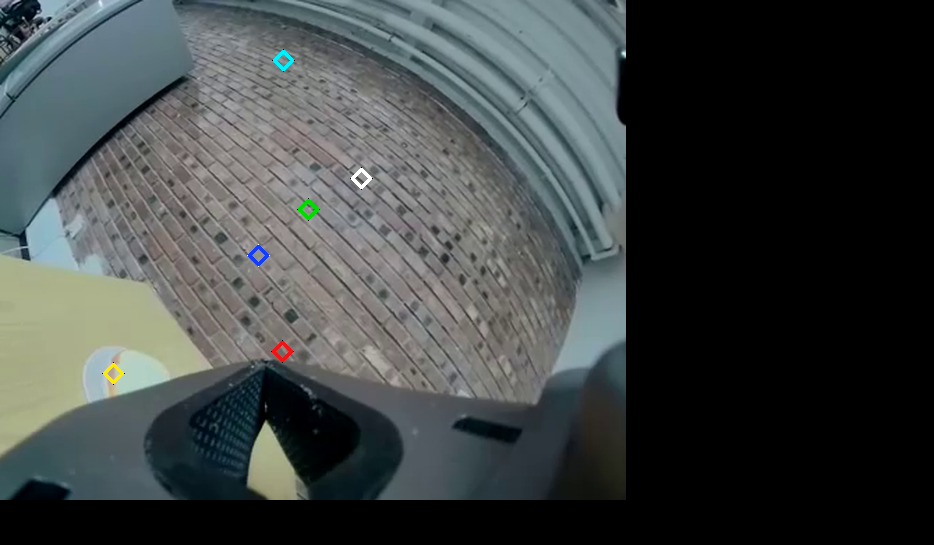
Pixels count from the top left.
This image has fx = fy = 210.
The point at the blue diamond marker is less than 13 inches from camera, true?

no

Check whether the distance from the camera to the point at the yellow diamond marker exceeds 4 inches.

yes

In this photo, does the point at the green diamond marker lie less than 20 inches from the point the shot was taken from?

no

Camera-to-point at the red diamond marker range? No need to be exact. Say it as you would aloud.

twenty-seven inches

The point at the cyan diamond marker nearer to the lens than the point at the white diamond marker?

no

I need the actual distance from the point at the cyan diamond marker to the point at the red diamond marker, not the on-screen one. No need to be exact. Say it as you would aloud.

sixty-three inches

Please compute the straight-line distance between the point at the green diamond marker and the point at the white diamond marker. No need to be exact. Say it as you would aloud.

eleven inches

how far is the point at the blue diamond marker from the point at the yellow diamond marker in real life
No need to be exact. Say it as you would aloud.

twenty-three inches

